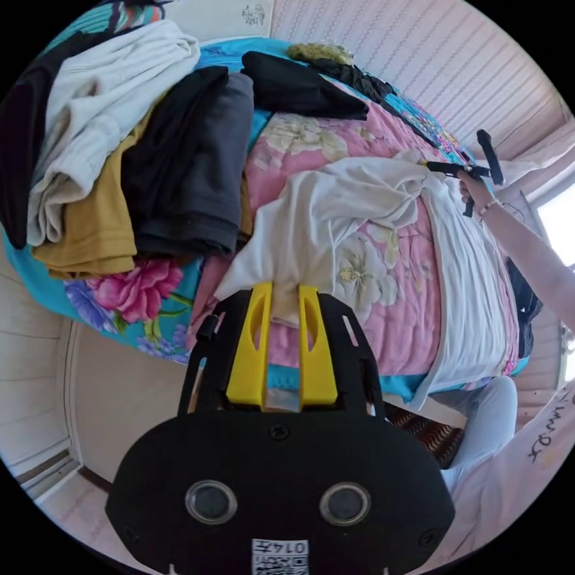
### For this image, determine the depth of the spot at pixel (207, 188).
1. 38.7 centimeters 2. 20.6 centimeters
2. 20.6 centimeters

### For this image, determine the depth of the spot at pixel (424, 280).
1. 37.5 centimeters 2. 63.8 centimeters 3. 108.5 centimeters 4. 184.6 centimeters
1. 37.5 centimeters

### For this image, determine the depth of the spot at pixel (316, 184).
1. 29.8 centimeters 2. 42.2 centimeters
1. 29.8 centimeters

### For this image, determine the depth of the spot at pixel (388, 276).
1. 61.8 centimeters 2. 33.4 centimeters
2. 33.4 centimeters

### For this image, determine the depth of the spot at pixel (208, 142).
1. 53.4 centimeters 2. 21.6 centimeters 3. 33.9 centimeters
2. 21.6 centimeters

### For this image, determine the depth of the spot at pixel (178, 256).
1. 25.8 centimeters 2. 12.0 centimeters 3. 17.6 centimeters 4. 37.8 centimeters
1. 25.8 centimeters

